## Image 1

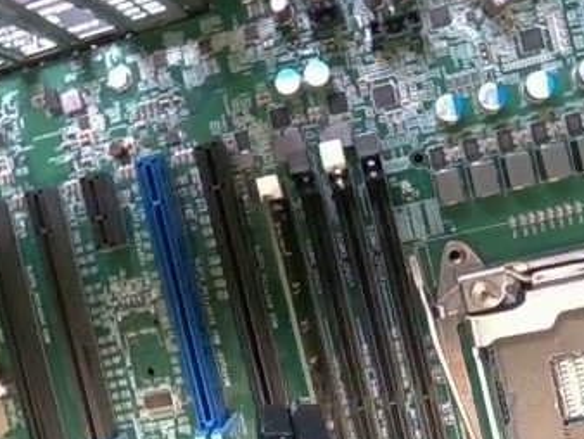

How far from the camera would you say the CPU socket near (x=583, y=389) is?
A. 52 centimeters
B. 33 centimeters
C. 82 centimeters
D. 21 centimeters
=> D
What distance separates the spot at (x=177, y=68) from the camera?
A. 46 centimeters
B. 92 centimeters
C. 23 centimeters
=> C
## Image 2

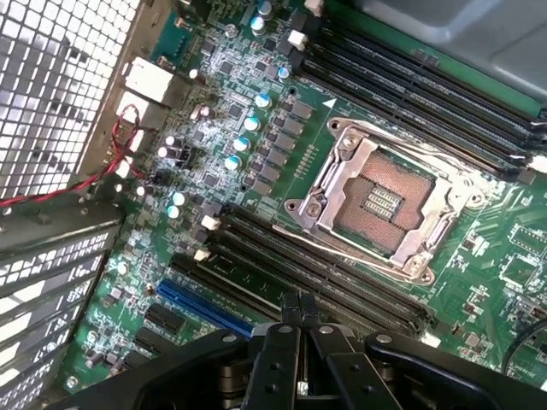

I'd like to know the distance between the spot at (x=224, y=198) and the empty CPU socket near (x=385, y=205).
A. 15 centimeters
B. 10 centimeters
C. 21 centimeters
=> B
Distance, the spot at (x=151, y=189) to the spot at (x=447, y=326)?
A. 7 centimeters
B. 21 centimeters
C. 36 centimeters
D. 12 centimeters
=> B
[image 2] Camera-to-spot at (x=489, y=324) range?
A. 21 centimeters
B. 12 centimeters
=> A
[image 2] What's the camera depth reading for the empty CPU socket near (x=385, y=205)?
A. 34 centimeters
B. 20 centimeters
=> B
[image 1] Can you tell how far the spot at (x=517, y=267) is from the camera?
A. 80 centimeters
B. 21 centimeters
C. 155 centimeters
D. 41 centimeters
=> B
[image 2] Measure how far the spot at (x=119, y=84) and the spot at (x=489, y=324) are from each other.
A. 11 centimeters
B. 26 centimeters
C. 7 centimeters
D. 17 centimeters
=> B
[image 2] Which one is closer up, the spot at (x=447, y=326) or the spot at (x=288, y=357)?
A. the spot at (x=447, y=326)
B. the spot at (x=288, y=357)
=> B
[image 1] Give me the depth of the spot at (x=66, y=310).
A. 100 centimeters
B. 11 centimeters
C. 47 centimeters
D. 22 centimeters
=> D
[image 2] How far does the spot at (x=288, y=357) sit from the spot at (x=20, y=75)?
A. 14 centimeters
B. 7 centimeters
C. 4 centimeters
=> A
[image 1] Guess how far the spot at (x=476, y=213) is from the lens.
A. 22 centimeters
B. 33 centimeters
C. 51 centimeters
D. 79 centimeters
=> A
